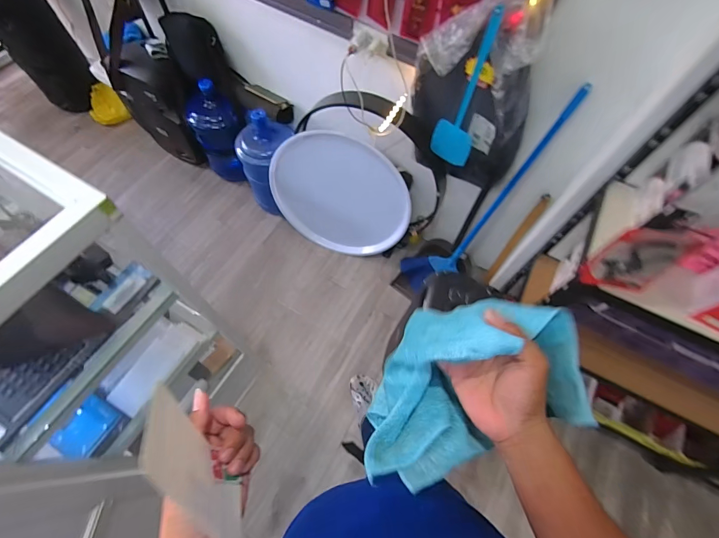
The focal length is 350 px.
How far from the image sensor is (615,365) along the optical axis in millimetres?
1065

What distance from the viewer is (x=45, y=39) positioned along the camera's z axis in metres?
1.583

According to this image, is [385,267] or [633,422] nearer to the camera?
[633,422]

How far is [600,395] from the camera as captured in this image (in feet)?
3.798

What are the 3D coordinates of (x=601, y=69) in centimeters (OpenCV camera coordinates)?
(54.8, -45.1, 79.1)

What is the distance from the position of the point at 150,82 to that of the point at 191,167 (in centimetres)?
49.8

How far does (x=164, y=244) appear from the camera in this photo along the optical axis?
1.557 metres

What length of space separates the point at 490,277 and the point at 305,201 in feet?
2.692

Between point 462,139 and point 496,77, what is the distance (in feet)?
0.645

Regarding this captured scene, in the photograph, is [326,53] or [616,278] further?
[326,53]

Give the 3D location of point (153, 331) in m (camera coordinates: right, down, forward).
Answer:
(-0.493, 0.151, 0.841)

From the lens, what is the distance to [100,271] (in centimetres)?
63.4

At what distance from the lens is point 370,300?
152.8 centimetres

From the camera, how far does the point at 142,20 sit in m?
1.416

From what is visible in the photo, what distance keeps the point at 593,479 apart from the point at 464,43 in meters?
1.523

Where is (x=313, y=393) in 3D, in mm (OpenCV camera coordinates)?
(-178, 483, 1354)

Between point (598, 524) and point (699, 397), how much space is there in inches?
36.83

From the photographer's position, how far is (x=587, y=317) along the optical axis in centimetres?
98.2

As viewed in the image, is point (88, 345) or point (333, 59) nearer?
point (88, 345)

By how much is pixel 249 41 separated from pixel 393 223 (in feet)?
2.793

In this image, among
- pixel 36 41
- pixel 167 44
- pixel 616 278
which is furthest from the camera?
pixel 36 41

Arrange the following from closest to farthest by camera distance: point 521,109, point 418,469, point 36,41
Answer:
point 418,469 < point 521,109 < point 36,41

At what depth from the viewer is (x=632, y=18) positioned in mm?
708
